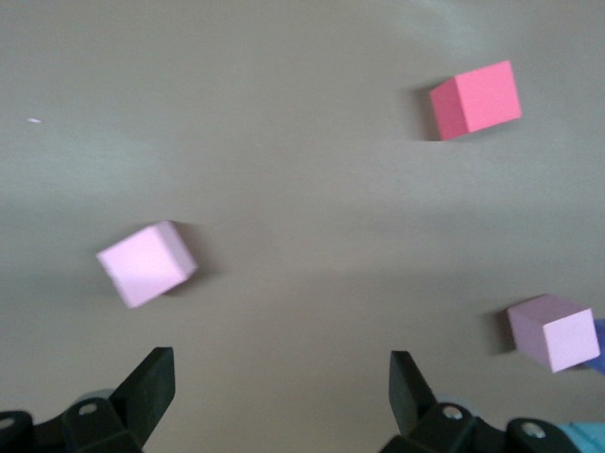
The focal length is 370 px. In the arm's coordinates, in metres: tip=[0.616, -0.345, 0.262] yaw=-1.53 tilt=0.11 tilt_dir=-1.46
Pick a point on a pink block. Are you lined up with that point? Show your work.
Pink block: at (553, 327)
Where the gripper would land: (271, 266)
Error right in the image ≈ 0.311 m
Error up in the image ≈ -0.072 m
Image right, in the arm's axes = (cos(yaw), sin(yaw)) = (cos(-1.53), sin(-1.53)) = (0.041, -0.999)
Image up, in the arm's axes = (-sin(yaw), cos(yaw)) = (0.999, 0.041)
Move = error right × image right + error up × image up = 0.311 × (0.041, -0.999) + (-0.072) × (0.999, 0.041) = (-0.059, -0.314) m
New position = tip + move = (0.616, -0.345) + (-0.059, -0.314) = (0.557, -0.659) m
Distance to move = √((-0.059)² + (-0.314)²) = 0.319 m
Lined up (within 0.02 m)? 0.319 ≥ 0.02, so no
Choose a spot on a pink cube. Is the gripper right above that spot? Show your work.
Pink cube: at (477, 99)
Where the gripper would land: (271, 266)
Error right in the image ≈ 0.213 m
Error up in the image ≈ 0.176 m
Image right, in the arm's axes = (cos(yaw), sin(yaw)) = (cos(-1.53), sin(-1.53)) = (0.041, -0.999)
Image up, in the arm's axes = (-sin(yaw), cos(yaw)) = (0.999, 0.041)
Move = error right × image right + error up × image up = 0.213 × (0.041, -0.999) + 0.176 × (0.999, 0.041) = (0.185, -0.206) m
New position = tip + move = (0.616, -0.345) + (0.185, -0.206) = (0.801, -0.551) m
Distance to move = √(0.185² + (-0.206)²) = 0.277 m
Lined up (within 0.02 m)? 0.277 ≥ 0.02, so no
